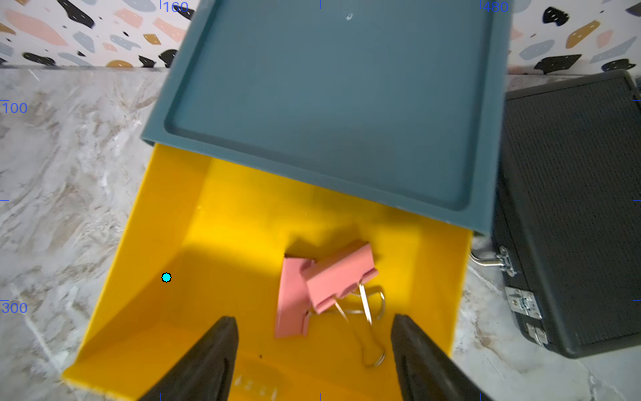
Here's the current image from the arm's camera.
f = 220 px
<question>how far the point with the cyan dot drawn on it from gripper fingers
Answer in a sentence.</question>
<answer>About 13.5 cm from the point with the cyan dot drawn on it.</answer>
